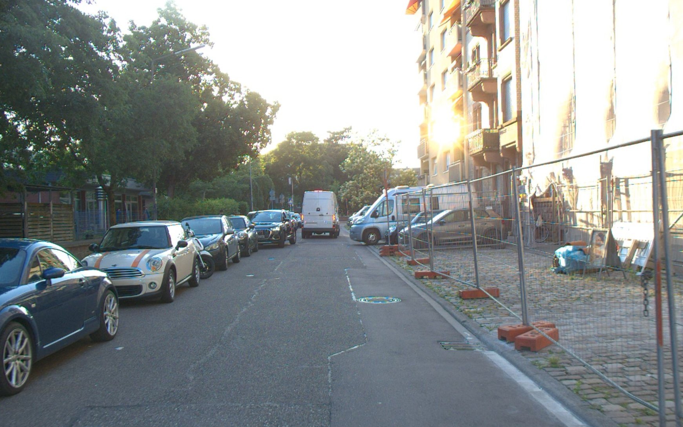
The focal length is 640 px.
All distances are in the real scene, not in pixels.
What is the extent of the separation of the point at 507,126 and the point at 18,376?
83.7ft

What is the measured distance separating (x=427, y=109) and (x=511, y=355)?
4727 cm

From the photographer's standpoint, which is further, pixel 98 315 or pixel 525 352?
pixel 98 315

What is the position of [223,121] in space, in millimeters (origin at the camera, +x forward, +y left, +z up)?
(37850, 7035, 5238)

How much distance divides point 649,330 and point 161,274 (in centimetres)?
767

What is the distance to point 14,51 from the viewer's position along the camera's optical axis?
10.8m

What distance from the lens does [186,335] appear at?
818 cm

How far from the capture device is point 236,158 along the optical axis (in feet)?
131

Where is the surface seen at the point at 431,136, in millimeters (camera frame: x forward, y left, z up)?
(51846, -7336, 5992)

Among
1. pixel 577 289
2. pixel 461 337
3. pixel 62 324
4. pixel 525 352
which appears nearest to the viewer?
pixel 62 324

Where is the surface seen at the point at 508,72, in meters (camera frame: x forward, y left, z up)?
(28.17, -7.40, 5.97)

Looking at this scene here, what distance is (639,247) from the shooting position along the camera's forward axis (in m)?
13.5

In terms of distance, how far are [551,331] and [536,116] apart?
52.2 ft

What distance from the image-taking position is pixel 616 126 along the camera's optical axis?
15867 mm

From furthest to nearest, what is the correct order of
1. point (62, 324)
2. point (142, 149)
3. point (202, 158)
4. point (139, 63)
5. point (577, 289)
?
point (202, 158) > point (142, 149) > point (139, 63) > point (577, 289) > point (62, 324)

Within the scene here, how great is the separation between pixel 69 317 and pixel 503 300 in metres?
5.92

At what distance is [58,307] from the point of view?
6507 millimetres

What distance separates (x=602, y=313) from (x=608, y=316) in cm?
11

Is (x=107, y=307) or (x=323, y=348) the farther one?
(x=107, y=307)

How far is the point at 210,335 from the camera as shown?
8231 mm

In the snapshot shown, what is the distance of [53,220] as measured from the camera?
23056 mm

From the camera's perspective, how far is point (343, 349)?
7418 mm
